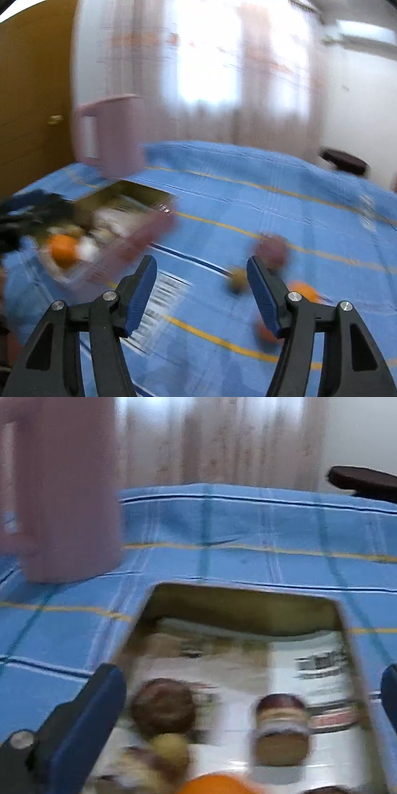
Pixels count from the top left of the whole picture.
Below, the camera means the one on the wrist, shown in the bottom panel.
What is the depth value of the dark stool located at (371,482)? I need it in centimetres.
About 180.1 cm.

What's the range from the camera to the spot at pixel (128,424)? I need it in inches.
About 43.5 in.

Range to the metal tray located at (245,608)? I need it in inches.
About 10.8 in.

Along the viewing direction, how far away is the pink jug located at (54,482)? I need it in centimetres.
About 30.9 cm.

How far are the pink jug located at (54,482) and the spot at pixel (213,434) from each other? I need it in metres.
About 1.193 m.

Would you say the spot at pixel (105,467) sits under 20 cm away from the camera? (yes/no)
No.

